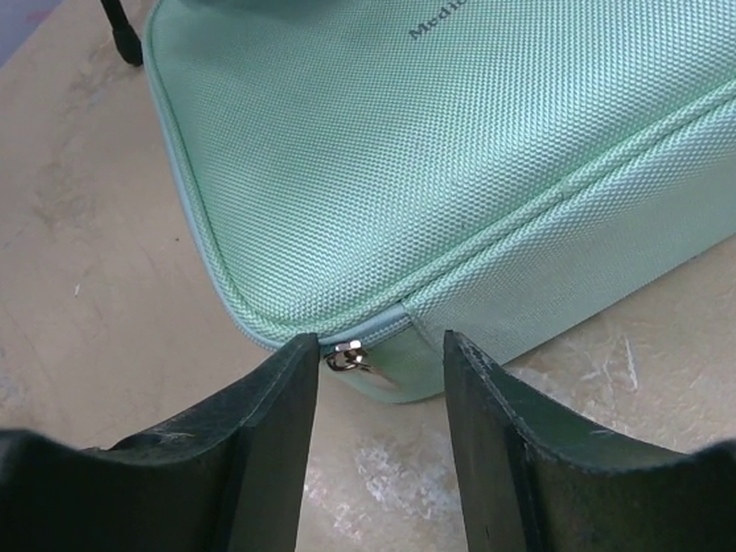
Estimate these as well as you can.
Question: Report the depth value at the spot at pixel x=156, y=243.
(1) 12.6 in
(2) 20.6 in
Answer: 1

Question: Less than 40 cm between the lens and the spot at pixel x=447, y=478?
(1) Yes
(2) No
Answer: 1

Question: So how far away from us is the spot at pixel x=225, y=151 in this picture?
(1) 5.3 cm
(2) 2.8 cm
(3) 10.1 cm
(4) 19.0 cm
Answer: 4

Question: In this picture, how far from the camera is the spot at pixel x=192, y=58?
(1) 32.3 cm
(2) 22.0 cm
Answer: 2

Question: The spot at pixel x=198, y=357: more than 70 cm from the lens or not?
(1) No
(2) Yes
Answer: 1

